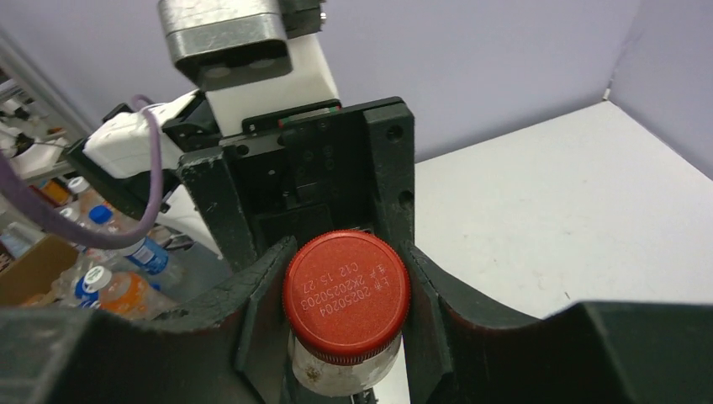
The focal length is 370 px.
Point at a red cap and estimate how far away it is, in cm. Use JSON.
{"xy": [345, 289], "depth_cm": 10.9}
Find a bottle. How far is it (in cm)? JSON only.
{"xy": [129, 298], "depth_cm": 58.0}
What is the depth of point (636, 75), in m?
0.756
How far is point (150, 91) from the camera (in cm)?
60.5
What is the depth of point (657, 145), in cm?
73.7
